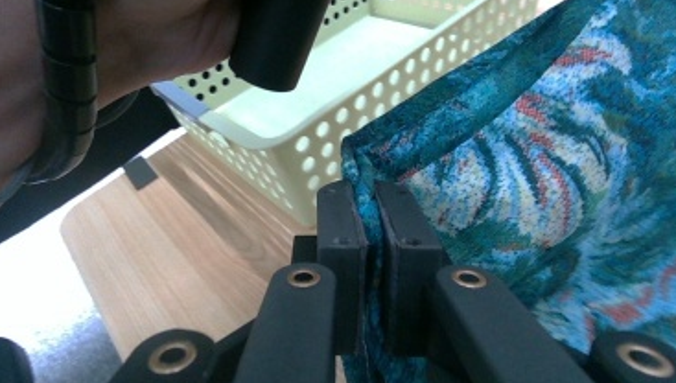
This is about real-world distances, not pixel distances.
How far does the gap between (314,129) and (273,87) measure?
0.277 ft

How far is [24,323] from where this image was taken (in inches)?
40.59

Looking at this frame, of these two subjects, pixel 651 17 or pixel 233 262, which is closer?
pixel 651 17

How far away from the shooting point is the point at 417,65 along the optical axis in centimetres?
25.6

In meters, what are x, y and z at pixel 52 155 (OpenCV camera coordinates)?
(-0.080, -0.010, 0.109)

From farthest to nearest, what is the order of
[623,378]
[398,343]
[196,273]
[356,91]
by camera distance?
[196,273] → [356,91] → [398,343] → [623,378]

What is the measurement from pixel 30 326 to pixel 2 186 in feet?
3.983

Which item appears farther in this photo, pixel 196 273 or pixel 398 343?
pixel 196 273

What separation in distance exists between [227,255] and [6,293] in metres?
1.251

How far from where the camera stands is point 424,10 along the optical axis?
1.380ft

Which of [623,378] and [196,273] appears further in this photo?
[196,273]

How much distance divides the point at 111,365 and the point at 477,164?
1.036 metres

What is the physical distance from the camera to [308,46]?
0.132 metres

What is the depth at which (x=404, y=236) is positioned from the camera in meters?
0.077

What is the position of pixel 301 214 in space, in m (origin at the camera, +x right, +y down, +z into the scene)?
(-0.023, 0.015, 0.254)

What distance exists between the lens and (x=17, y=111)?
100 mm

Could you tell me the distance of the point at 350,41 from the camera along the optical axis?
43.9 cm

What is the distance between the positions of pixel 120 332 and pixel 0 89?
18.9 centimetres

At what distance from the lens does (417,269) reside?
2.93 inches

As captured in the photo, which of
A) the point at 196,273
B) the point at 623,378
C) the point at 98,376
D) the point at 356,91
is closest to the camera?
the point at 623,378

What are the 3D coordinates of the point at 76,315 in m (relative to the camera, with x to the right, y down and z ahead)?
(-0.681, 0.324, 1.016)

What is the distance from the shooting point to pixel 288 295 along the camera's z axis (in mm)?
65

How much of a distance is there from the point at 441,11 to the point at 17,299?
1.313 m
